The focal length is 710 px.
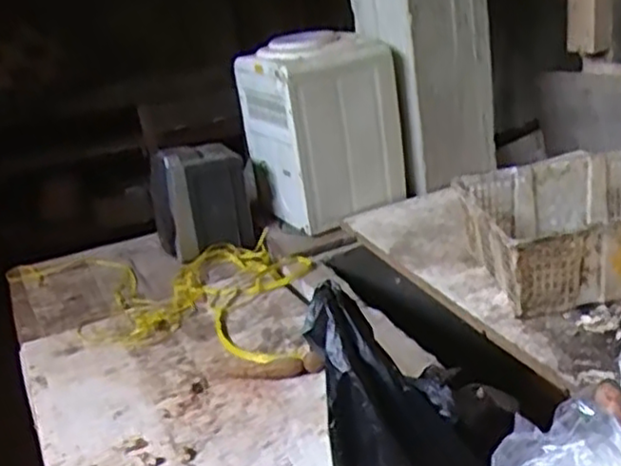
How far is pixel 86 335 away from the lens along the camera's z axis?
4.841 ft

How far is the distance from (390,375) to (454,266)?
0.62 meters

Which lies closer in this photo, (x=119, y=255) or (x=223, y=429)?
(x=223, y=429)

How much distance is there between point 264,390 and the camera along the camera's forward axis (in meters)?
1.22

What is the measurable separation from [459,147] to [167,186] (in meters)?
0.75

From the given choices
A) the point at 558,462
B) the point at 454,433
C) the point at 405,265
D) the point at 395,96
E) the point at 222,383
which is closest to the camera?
the point at 558,462

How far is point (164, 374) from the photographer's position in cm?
130.4

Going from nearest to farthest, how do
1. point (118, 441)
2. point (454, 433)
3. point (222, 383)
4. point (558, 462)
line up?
1. point (558, 462)
2. point (454, 433)
3. point (118, 441)
4. point (222, 383)

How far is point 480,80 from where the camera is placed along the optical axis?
5.914ft

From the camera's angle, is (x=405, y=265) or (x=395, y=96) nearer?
(x=405, y=265)

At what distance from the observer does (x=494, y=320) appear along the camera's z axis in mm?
1252

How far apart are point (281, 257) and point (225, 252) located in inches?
6.67

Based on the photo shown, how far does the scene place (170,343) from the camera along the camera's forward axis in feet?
4.62

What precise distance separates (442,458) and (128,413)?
0.58 m

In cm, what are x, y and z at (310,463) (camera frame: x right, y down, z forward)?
(0.0, 33.6, 103.1)

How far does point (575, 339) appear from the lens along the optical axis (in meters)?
1.15

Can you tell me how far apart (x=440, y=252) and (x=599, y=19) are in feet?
2.83

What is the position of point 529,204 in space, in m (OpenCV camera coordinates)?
(0.467, -0.060, 1.489)

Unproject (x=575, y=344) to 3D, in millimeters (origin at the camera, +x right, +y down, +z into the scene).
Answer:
(433, 183, 1133)

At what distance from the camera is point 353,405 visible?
2.779 feet

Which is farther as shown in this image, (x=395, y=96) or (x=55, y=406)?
(x=395, y=96)

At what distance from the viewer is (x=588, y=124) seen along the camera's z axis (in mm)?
1903

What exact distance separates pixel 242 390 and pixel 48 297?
652 mm
